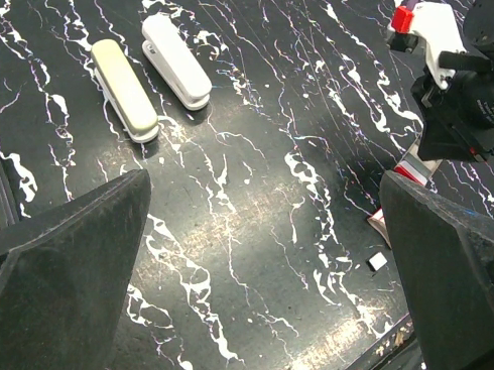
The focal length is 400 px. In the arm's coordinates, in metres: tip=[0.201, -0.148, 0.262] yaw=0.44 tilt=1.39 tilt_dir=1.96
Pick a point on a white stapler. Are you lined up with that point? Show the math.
White stapler: pixel (166, 48)
Going straight down, the gripper lands at: (200, 281)
Offset right in the picture ≈ -0.058 m
Offset up in the picture ≈ 0.222 m
Picture right, in the arm's axes = (cos(yaw), sin(yaw)) = (cos(0.44), sin(0.44)) = (0.905, 0.426)
Picture up, in the arm's axes = (-sin(yaw), cos(yaw)) = (-0.426, 0.905)
Move = offset right * picture right + offset up * picture up = -0.058 * (0.905, 0.426) + 0.222 * (-0.426, 0.905) = (-0.147, 0.176) m
Goal = tip + move = (0.201, -0.148) + (-0.147, 0.176) = (0.054, 0.028) m
Distance to move = sqrt((-0.147)^2 + 0.176^2) = 0.229 m
Lined up (within 0.02 m)? 0.229 >= 0.02, so no
